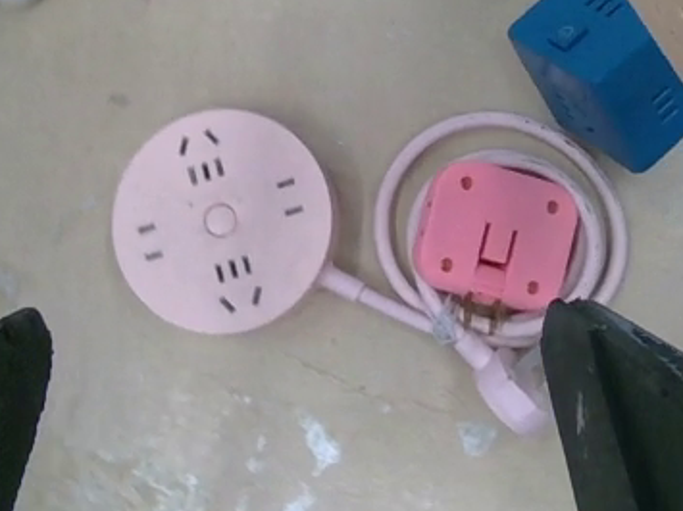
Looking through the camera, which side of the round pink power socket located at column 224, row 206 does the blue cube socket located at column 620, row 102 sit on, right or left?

right

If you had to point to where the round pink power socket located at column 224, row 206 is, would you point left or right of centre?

left

